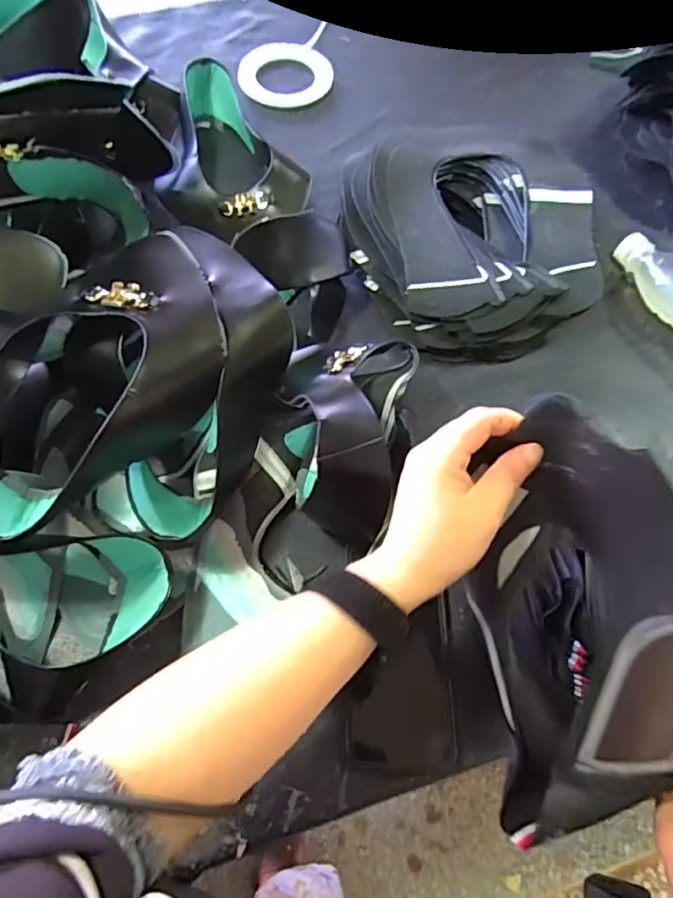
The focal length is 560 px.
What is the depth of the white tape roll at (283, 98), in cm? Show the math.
Edge pixels: (237, 76), (334, 76)
Real size ≈ 13.3 cm
Size in the image = 334 - 237 = 97 px
Distance = focal length * real size / size in the image = 560 * 13.3 / 97 = 76.8 cm
